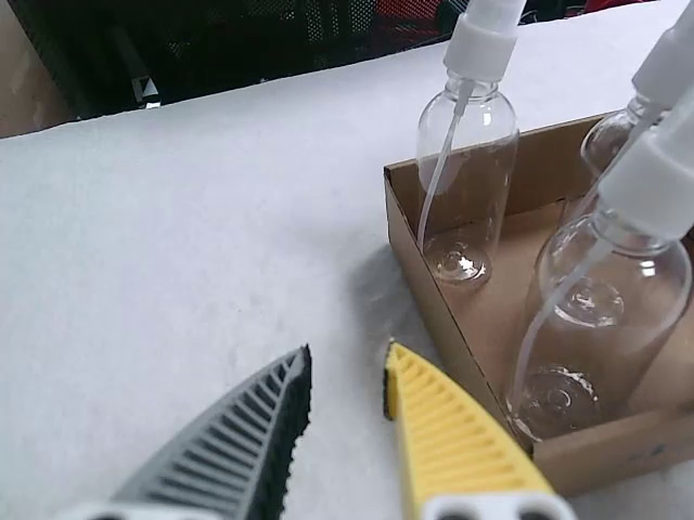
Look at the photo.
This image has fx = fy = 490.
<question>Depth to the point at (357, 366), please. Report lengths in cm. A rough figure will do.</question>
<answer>I'd estimate 25 centimeters.</answer>
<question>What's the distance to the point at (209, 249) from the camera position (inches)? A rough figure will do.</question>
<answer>12 inches or so.</answer>
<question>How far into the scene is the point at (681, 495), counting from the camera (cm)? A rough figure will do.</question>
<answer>The camera is 20 centimeters from the point at (681, 495).</answer>
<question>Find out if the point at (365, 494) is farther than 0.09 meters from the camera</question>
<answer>yes</answer>
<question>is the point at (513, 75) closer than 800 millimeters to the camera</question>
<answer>yes</answer>
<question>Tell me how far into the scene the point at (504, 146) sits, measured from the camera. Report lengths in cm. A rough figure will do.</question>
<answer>Its depth is about 20 centimeters.</answer>
